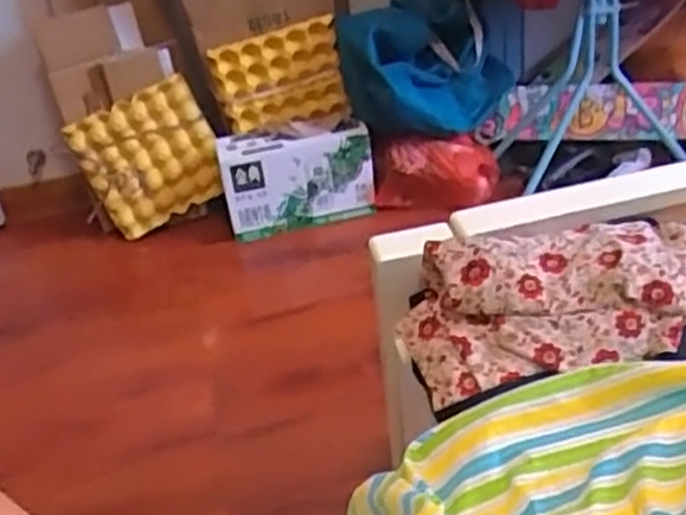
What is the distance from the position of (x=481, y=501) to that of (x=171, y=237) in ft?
4.124

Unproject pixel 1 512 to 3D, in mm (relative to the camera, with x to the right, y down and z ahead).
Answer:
(-163, 121, 389)

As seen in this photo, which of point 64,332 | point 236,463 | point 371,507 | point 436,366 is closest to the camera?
point 371,507

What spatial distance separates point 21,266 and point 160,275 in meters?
0.361

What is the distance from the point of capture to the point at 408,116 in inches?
69.16

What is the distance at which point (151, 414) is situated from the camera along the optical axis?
1.478 m

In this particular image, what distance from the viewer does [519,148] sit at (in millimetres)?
1865

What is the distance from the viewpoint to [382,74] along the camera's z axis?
1.651m

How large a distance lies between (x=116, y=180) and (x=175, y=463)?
711mm

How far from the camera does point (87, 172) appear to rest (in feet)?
6.010

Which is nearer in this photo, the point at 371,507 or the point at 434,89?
the point at 371,507

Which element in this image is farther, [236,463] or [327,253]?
[327,253]

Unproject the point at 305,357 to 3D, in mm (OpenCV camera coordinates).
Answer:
(-70, 185, 1501)

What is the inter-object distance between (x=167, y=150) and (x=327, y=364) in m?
0.664

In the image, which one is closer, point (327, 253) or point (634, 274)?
point (634, 274)

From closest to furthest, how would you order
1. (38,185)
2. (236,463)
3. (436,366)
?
(436,366) → (236,463) → (38,185)

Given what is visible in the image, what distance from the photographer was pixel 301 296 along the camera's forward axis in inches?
65.49

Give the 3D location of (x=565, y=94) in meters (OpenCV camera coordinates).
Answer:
(0.501, -0.367, 1.817)

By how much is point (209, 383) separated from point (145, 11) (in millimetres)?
853

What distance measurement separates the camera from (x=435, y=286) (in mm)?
895

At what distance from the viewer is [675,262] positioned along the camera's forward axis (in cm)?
83.6

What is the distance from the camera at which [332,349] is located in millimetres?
1477

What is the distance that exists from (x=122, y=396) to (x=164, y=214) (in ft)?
1.566
